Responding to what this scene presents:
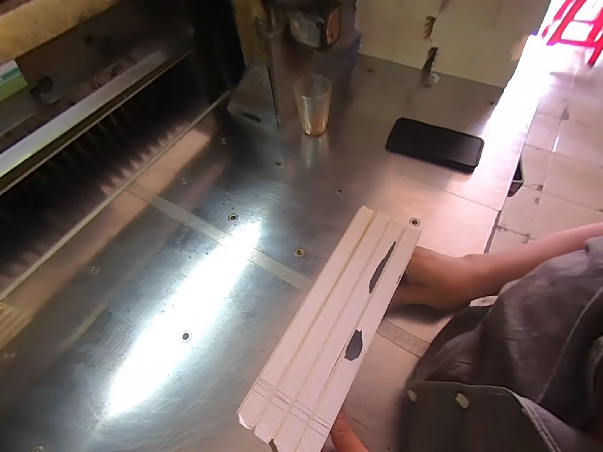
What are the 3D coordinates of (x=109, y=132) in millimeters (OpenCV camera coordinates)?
(-399, -195, 636)

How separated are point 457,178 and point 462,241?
0.126m

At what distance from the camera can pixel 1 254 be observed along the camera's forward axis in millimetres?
577

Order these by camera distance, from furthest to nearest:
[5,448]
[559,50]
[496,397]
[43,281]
[559,50] → [43,281] → [5,448] → [496,397]

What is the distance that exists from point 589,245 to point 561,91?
175.6 centimetres

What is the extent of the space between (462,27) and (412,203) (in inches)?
14.67

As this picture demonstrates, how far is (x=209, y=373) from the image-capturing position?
0.400 metres

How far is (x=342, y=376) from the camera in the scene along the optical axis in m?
0.243

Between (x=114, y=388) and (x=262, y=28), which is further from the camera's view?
(x=262, y=28)

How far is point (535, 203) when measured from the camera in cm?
129.3

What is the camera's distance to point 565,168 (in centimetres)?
137.4

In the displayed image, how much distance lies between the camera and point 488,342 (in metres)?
0.274

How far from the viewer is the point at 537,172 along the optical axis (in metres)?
1.380

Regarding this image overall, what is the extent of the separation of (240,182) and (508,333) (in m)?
0.455

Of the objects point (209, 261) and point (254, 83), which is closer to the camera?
point (209, 261)

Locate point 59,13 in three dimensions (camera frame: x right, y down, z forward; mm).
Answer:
(-266, -234, 336)

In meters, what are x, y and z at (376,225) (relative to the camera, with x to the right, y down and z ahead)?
(0.076, 0.000, 0.310)

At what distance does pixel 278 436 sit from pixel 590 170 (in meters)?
1.748

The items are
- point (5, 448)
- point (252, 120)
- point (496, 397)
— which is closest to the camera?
point (496, 397)

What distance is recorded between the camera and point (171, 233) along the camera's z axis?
0.517m

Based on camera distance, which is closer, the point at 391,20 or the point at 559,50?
the point at 391,20

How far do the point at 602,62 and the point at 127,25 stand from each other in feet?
6.845

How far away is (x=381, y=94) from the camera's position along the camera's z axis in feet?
2.463
